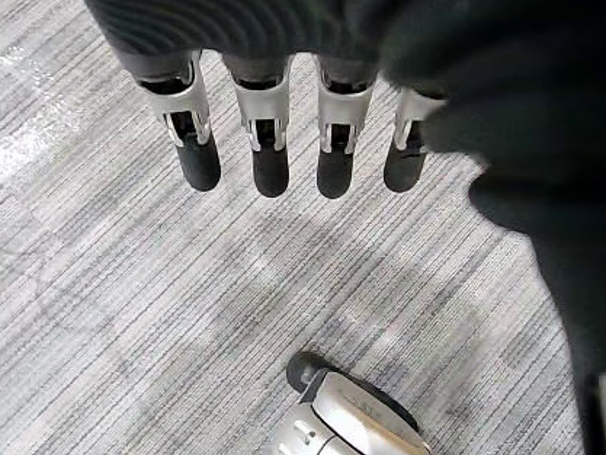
the spot at (176, 215) depth (cm) ... 58.3
depth reading for the spot at (144, 314) (cm) ... 55.3
distance camera to the spot at (215, 355) (cm) ... 54.6
the spot at (127, 253) vs the spot at (558, 149) nearer ... spot at (558, 149)
viewer distance to the spot at (252, 406) (cm) ... 53.4
